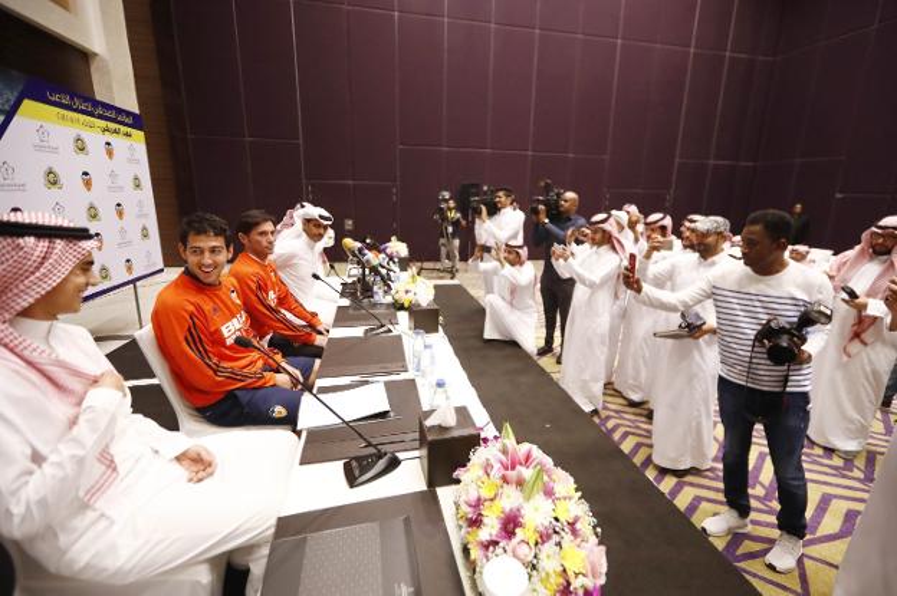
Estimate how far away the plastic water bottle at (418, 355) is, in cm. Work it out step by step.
Edges: (418, 329), (415, 374)
Actual size ≈ 24.2 cm
Size in pixels = √((418 - 415)² + (374 - 329)²) = 45 px
Focal length ≈ 410 px
Depth = focal length × actual size / size in pixels = 410 × 24.2 / 45 = 220.5 cm
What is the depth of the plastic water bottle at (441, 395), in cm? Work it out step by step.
Edges: (440, 378), (436, 409)
Actual size ≈ 13.3 cm
Size in pixels = √((440 - 436)² + (409 - 378)²) = 31 px
Depth = focal length × actual size / size in pixels = 410 × 13.3 / 31 = 175.9 cm
